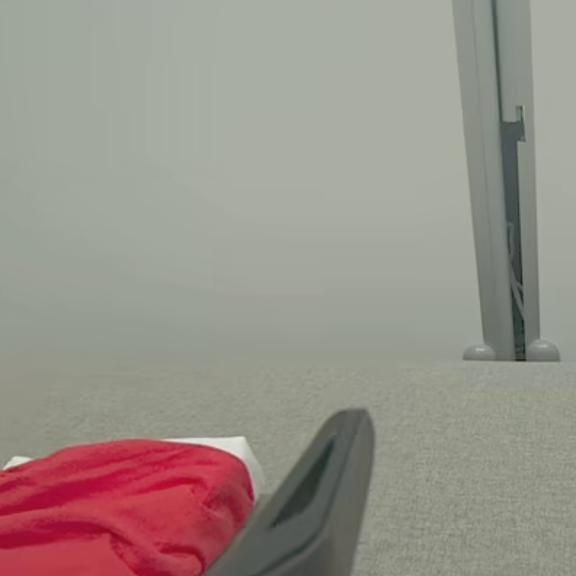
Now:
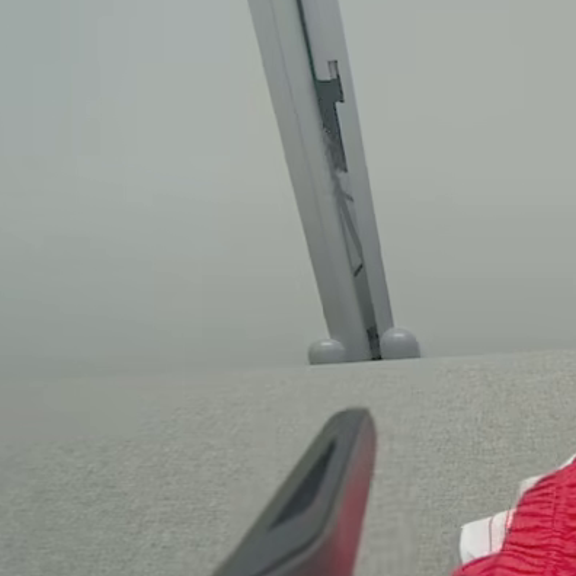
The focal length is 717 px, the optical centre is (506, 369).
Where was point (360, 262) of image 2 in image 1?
[517, 278]
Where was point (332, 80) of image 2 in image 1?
[516, 122]
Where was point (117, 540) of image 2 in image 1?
[399, 474]
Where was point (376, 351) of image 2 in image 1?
[521, 357]
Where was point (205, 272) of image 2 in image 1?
[385, 278]
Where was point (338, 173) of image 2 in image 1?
[510, 202]
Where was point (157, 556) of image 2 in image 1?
[434, 487]
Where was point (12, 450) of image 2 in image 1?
[289, 405]
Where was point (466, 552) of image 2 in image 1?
out of view
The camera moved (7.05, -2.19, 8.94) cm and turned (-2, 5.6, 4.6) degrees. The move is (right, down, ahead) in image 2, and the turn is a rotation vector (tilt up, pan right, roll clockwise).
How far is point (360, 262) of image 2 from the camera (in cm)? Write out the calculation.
In image 1: (517, 278)
Lens distortion: small
Without the rotation = (517, 278) rotated by (2, -5.6, -4.6) degrees = (438, 254)
Parallax in x = 438 − 360 = 78 px
Pixels from centre = 438 − 506 = -68 px
Depth = (focal length × move right − pixels from centre × move ahead) ÷ parallax = (717 × 7.05 − (-68) × 8.94) ÷ 78 = (5054.85 − (-607.92)) ÷ 78 = 5662.77 ÷ 78 = 72.6 cm
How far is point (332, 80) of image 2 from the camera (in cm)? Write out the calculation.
In image 1: (516, 122)
Lens distortion: small
Without the rotation = (516, 122) rotated by (2, -5.6, -4.6) degrees = (424, 95)
Parallax in x = 424 − 332 = 92 px
Pixels from centre = 424 − 506 = -82 px
Depth = (focal length × move right − pixels from centre × move ahead) ÷ parallax = (717 × 7.05 − (-82) × 8.94) ÷ 92 = (5054.85 − (-733.08)) ÷ 92 = 5787.93 ÷ 92 = 62.9 cm
